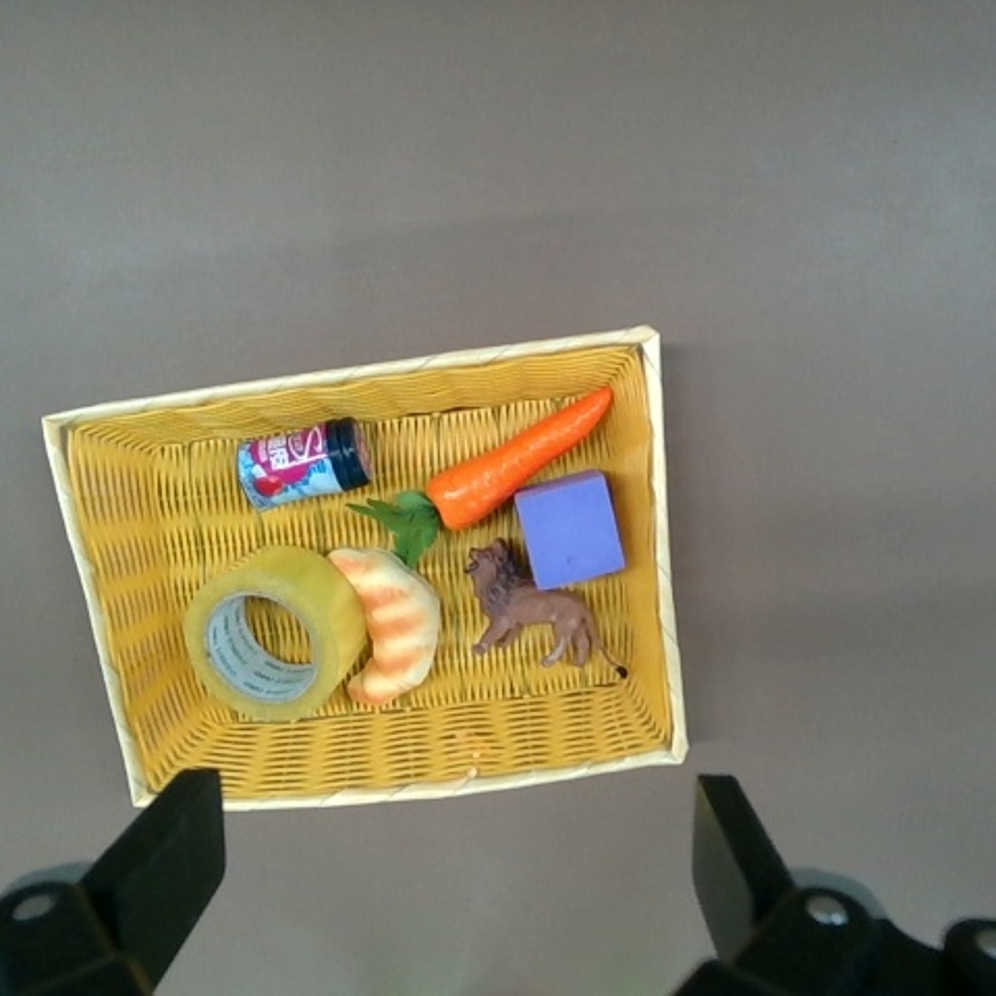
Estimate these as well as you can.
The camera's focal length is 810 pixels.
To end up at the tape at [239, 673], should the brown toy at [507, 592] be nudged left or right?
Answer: left
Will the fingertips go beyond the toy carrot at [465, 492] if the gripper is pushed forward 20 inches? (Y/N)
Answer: Y
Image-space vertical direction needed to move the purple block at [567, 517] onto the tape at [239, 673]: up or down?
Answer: down
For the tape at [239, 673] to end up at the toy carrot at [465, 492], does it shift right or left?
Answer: right
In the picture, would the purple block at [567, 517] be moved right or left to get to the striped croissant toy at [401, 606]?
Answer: left
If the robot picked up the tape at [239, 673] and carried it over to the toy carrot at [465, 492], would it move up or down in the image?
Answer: up
